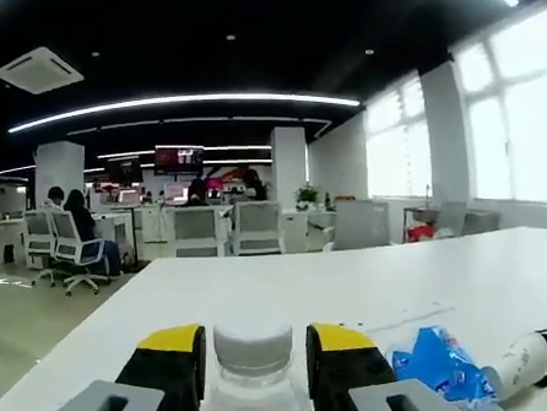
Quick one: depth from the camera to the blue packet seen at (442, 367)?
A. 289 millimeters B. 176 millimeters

B.

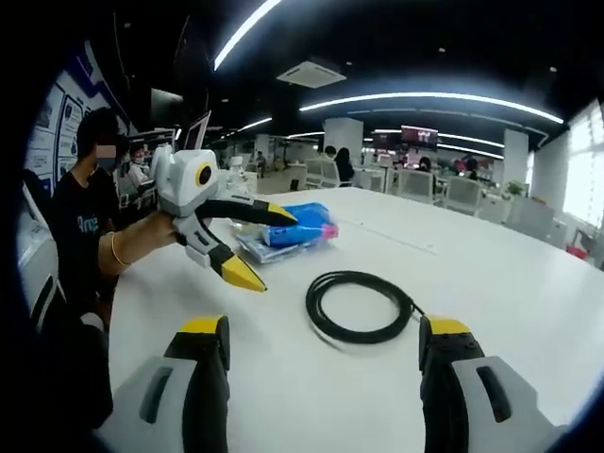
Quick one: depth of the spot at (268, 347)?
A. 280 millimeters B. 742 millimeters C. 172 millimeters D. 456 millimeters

C.

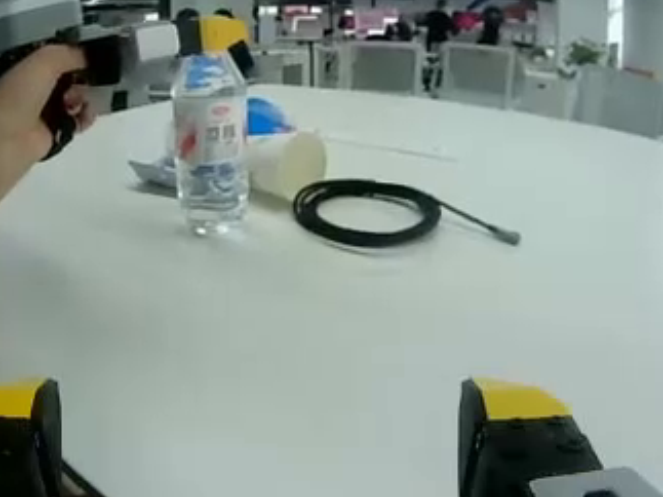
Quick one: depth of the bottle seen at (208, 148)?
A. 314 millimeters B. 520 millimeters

A.

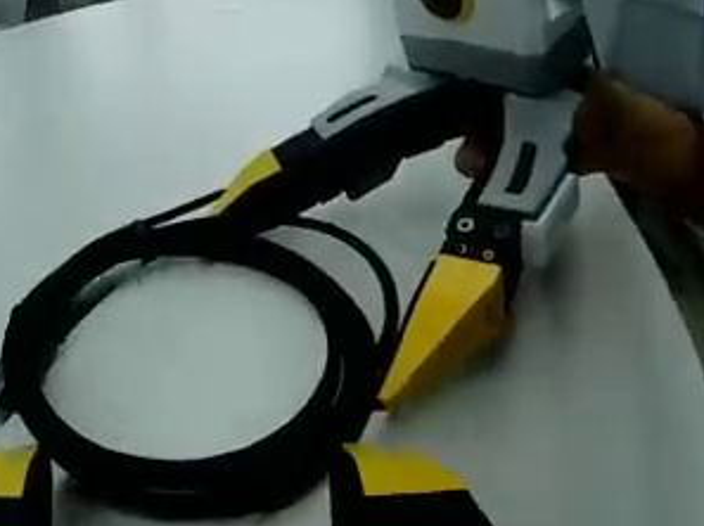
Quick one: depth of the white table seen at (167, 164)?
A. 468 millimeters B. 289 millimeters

B.

